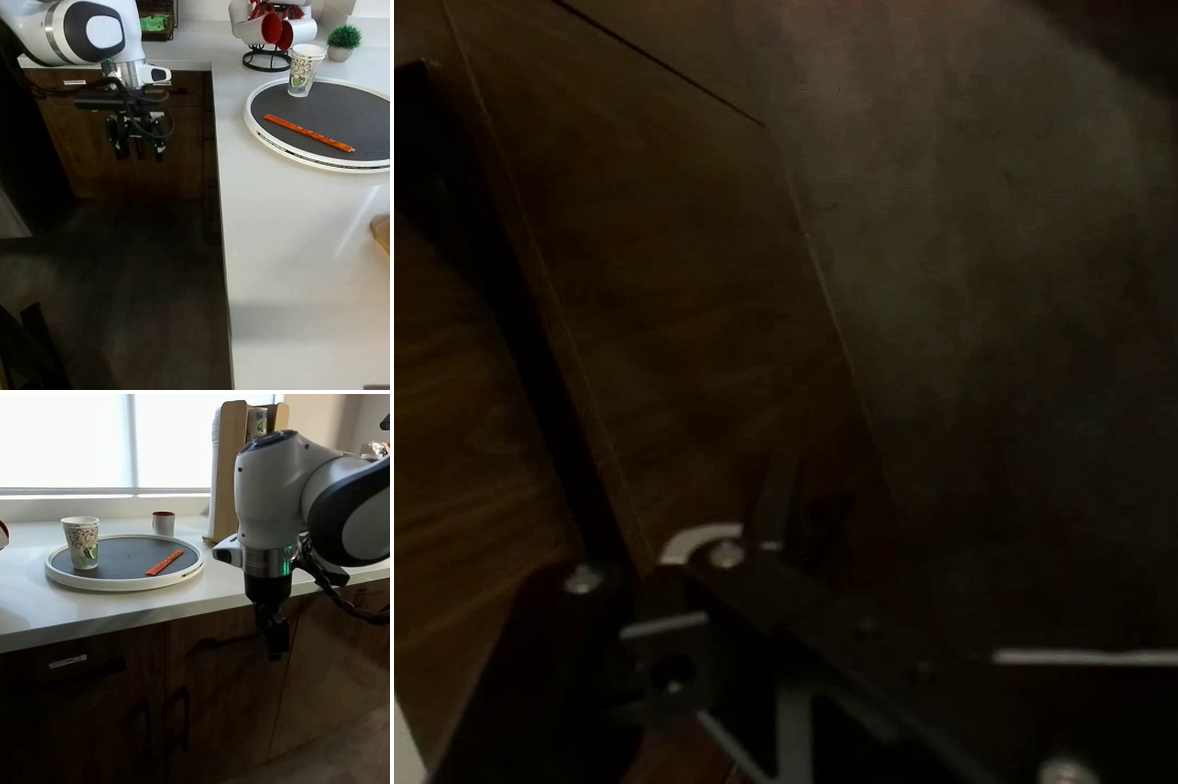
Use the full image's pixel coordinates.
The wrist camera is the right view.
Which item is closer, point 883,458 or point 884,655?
point 884,655

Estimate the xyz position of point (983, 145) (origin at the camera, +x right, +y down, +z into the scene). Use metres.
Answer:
(0.238, -0.298, 0.946)

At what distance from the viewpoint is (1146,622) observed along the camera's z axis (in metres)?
0.99

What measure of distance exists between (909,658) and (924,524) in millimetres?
972

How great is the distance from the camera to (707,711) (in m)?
0.12

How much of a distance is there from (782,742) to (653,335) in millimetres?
364

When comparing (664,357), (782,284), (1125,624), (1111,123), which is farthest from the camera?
(1125,624)

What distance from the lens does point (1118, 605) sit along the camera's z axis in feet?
3.26

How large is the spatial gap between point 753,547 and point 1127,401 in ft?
3.05

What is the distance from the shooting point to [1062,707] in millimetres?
85

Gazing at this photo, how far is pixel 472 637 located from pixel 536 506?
5.9 centimetres

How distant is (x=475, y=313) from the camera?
0.31 meters

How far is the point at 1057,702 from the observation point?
0.09 meters

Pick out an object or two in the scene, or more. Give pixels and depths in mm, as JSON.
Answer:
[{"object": "handle", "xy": [518, 325], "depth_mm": 292}]

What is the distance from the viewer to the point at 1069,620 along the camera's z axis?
3.326 feet

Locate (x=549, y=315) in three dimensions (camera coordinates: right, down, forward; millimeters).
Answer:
(-100, -33, 353)

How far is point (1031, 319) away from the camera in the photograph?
37.81 inches

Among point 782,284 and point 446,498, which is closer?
point 446,498
